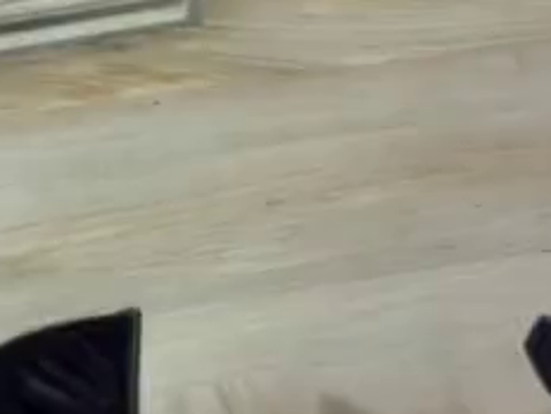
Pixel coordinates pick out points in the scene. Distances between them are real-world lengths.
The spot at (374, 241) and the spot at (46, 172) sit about 20 cm from each other.
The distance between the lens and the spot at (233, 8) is 57 cm.
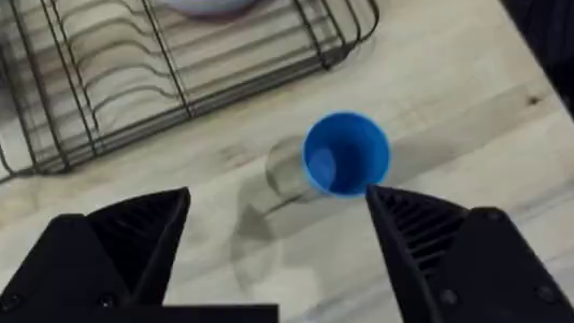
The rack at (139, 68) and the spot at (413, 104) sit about 32 cm from each other.
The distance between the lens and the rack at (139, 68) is 45 cm.
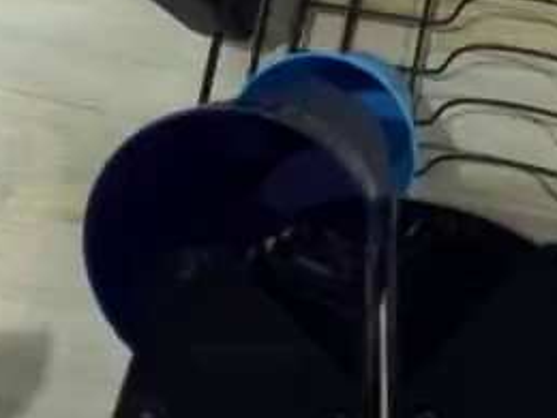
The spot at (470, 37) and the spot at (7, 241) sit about 27 cm from each other.
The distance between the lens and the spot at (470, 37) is 41 cm.
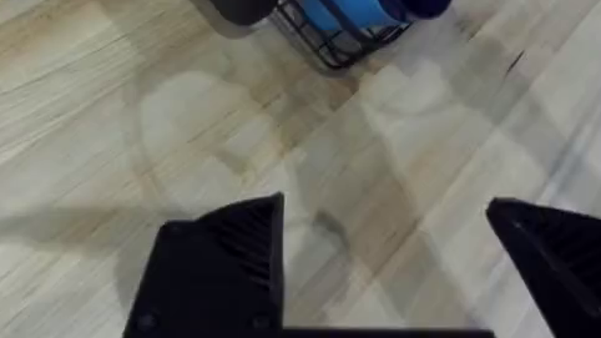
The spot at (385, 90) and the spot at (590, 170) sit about 29 cm from each other.
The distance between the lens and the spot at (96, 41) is 37 cm.
